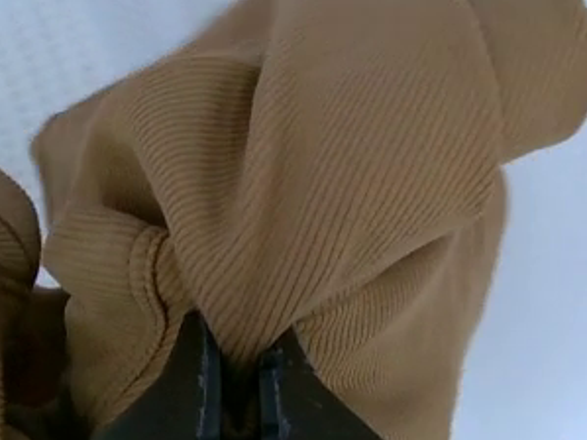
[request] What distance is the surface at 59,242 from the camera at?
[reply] ~146 mm
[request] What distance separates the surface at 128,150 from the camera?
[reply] ~142 mm
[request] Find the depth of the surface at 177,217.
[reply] ~128 mm
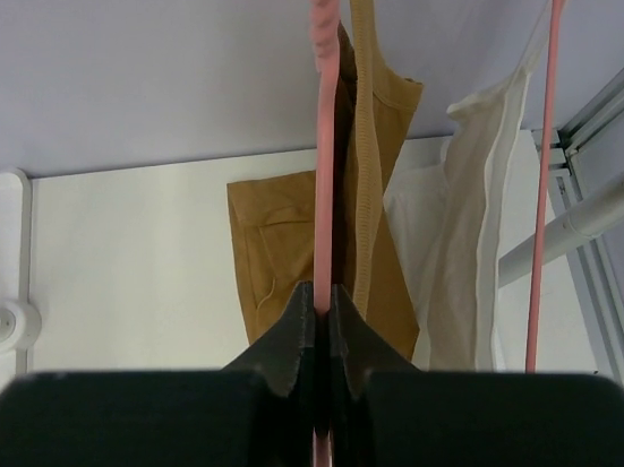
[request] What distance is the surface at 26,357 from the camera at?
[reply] ~492 mm
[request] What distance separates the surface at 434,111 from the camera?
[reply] ~510 mm
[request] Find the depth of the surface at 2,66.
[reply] ~367 mm
